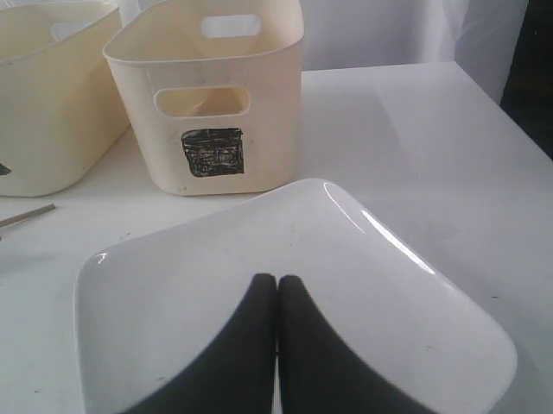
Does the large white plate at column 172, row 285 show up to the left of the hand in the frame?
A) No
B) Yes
B)
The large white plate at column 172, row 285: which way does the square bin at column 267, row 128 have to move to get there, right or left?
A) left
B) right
A)
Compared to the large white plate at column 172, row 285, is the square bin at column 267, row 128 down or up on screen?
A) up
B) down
A)
